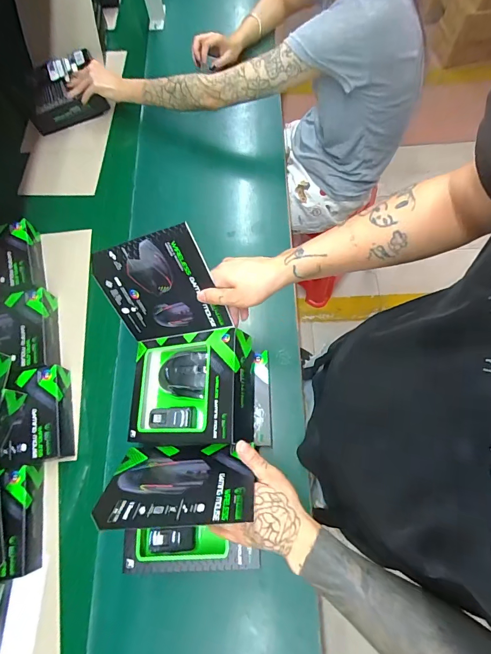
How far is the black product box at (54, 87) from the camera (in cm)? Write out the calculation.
Edges: (34, 126), (105, 99)
Real size ≈ 18.4 cm
Apparent size = sqrt((105 - 34)^2 + (126 - 99)^2) = 76 px
Focal length ≈ 360 px
Depth = focal length * real size / apparent size = 360 * 18.4 / 76 = 87.2 cm
